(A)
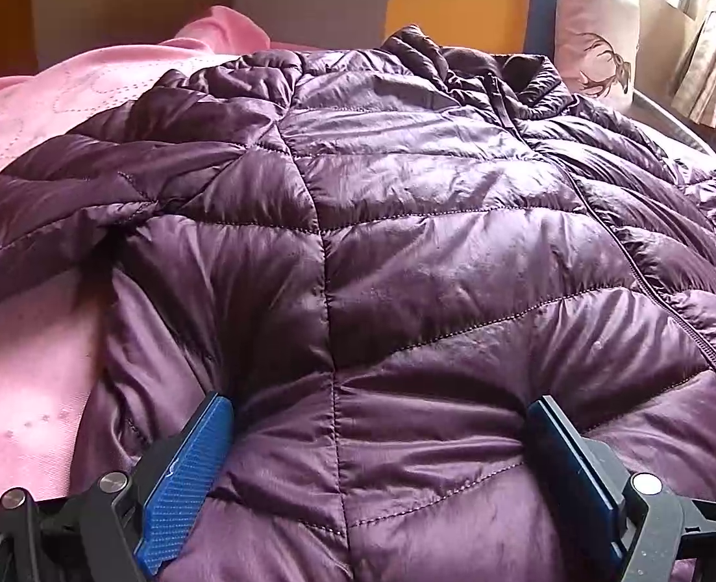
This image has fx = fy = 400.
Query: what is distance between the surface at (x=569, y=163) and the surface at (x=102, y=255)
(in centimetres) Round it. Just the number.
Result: 27
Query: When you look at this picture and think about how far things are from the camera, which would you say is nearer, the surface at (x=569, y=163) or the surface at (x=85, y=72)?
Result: surface at (x=569, y=163)
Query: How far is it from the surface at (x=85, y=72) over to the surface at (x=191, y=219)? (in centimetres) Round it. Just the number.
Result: 37
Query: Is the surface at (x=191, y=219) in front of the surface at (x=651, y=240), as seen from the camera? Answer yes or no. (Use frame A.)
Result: Yes
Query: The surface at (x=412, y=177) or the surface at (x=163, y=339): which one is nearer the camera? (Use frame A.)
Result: surface at (x=163, y=339)
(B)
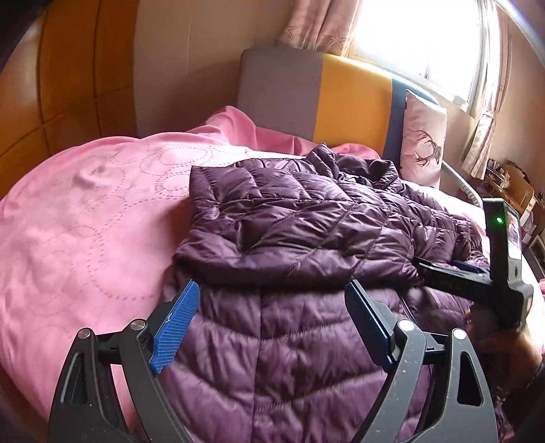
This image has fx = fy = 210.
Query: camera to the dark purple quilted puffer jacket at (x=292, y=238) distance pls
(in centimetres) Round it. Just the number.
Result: 18
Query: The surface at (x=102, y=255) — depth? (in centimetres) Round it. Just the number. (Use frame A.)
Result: 14
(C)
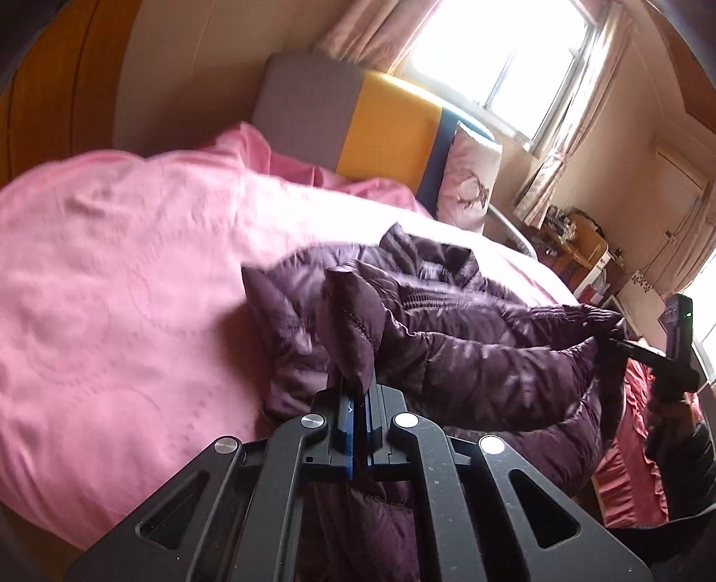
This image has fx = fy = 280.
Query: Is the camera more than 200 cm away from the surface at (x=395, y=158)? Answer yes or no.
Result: No
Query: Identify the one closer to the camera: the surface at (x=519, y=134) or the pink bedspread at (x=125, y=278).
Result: pink bedspread at (x=125, y=278)
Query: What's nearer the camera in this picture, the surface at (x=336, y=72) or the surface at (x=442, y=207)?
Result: surface at (x=336, y=72)
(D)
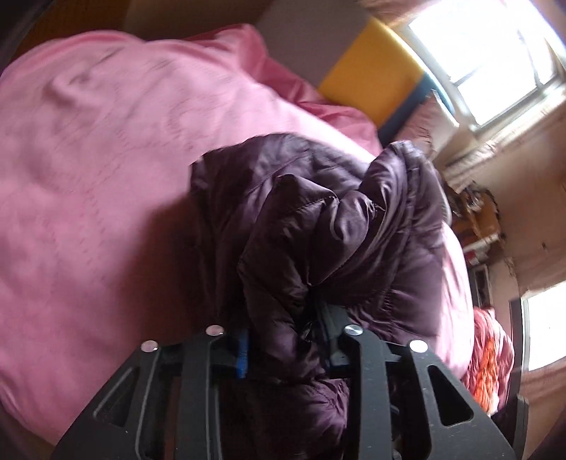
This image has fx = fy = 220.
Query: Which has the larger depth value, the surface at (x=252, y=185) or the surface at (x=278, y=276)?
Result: surface at (x=252, y=185)
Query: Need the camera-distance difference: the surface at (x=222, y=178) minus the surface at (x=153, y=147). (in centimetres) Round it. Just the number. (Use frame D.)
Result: -5
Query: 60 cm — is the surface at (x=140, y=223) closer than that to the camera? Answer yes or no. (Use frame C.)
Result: Yes
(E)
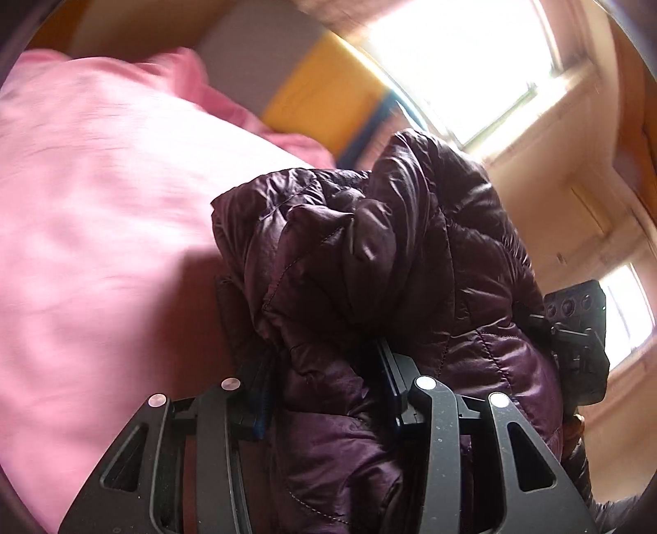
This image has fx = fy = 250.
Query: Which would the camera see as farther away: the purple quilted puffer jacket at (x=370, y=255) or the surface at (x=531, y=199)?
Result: surface at (x=531, y=199)
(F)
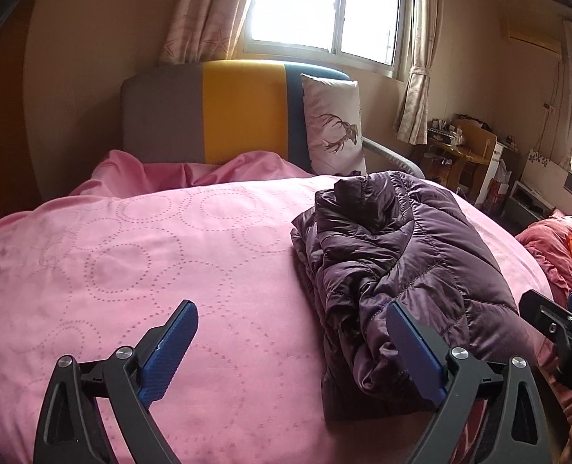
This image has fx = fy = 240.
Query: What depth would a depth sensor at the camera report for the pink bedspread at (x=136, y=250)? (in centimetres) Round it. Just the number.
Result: 31
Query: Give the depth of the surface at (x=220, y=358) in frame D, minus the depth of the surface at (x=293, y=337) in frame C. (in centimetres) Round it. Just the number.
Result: -12
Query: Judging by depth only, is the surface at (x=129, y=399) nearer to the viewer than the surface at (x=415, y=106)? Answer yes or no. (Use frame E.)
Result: Yes
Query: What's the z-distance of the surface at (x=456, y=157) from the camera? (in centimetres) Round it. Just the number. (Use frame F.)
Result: 143
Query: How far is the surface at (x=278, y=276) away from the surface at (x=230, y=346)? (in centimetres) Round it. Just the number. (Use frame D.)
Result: 4
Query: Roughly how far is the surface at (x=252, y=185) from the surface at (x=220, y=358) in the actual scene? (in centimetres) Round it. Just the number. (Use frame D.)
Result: 9
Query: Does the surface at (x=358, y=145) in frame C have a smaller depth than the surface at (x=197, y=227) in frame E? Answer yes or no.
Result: No
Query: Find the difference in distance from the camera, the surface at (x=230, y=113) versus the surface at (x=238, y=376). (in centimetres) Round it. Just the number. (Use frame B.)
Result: 65
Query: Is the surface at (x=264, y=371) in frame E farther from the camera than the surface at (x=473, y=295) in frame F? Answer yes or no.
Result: No
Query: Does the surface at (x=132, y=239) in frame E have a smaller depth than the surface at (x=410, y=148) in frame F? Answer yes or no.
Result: Yes
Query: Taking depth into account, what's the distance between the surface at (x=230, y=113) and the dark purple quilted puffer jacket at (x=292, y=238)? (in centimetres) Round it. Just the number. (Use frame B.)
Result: 78
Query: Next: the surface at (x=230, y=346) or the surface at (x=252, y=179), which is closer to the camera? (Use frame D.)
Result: surface at (x=230, y=346)
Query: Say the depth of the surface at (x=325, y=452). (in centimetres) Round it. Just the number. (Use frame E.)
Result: 7
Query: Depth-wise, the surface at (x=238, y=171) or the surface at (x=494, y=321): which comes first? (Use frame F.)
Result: surface at (x=494, y=321)
